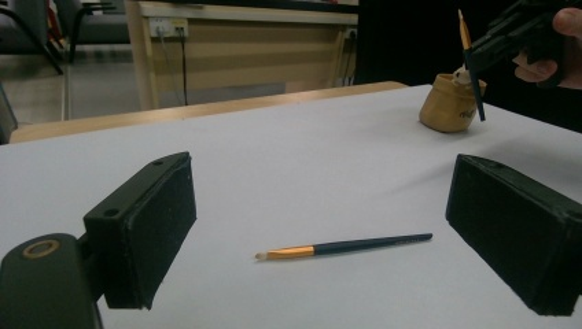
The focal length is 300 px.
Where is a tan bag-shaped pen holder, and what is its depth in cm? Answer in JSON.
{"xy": [449, 107], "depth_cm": 45.2}
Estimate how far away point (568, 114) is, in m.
0.750
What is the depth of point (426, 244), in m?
0.253
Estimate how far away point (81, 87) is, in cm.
241.4
